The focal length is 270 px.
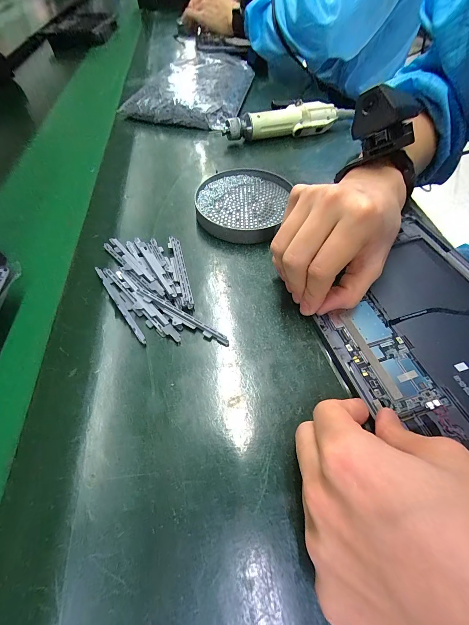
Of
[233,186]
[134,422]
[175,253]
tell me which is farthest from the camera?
[233,186]

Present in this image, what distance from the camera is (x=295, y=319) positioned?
23.5 centimetres

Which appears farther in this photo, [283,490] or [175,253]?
[175,253]

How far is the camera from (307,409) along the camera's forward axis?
191 mm

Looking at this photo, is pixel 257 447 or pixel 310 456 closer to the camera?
pixel 310 456

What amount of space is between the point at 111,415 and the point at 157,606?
0.338 feet

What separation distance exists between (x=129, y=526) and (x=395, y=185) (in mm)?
303

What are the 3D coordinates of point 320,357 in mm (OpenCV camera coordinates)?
(67, 36, 214)

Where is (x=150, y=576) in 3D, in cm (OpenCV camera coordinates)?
(-4.5, 13.9, 14.1)

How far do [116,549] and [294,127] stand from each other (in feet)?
1.662

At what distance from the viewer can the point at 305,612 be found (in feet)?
0.440

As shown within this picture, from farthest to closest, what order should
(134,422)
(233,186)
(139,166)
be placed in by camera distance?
1. (139,166)
2. (233,186)
3. (134,422)

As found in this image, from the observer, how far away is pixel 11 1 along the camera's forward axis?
3.374 feet

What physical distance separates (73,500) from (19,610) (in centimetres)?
4.6

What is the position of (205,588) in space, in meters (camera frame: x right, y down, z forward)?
(-0.015, 0.143, 0.138)

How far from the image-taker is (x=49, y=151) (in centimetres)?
66.6

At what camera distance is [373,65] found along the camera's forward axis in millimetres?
642

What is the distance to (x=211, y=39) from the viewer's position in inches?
24.77

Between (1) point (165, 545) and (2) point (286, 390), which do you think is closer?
(1) point (165, 545)

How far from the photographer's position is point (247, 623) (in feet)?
0.432

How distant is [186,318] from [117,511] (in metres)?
0.135

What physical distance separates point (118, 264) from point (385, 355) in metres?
0.248

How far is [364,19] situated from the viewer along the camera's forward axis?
1.582ft
